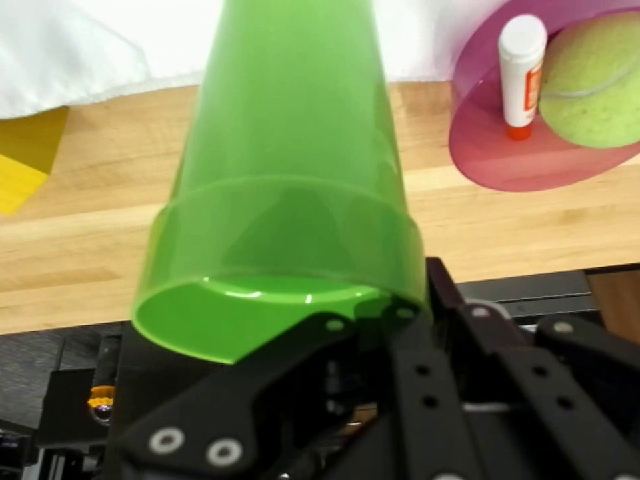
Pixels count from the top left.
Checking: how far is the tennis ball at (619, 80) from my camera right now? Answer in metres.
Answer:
0.21 m.
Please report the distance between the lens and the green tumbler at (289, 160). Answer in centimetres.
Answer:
13 cm from the camera.
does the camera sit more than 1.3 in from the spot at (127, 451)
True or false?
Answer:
True
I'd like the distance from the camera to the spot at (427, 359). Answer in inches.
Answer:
Roughly 4 in.
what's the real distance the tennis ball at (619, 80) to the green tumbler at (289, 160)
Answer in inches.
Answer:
Roughly 7 in in a straight line.
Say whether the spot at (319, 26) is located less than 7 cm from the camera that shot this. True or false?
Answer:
False
